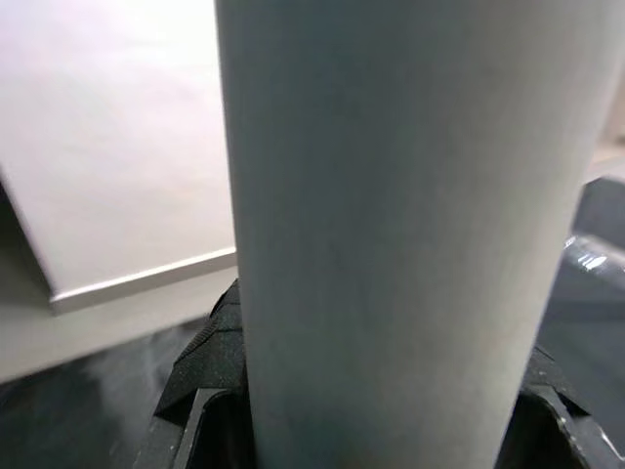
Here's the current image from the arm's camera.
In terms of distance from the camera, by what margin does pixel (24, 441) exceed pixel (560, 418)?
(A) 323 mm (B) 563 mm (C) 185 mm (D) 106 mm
C
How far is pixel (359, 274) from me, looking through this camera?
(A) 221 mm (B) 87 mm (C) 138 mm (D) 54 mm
D
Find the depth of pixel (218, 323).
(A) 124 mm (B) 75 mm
B
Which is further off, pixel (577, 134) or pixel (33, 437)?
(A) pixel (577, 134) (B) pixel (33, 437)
B
